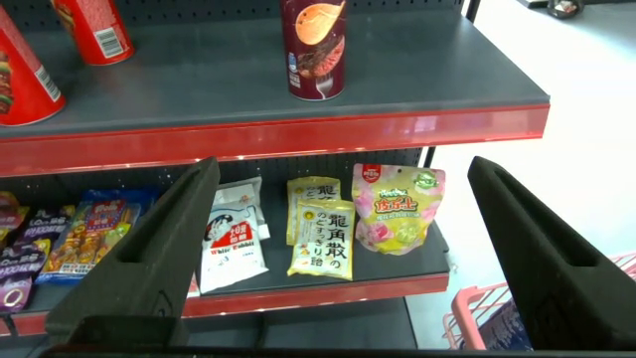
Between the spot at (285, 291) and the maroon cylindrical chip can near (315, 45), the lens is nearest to the maroon cylindrical chip can near (315, 45).
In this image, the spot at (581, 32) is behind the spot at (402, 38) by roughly 1.988 m.
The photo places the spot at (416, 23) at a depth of 0.545 m.
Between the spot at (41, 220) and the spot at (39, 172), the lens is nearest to the spot at (39, 172).
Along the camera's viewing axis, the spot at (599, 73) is 2.182 m out.
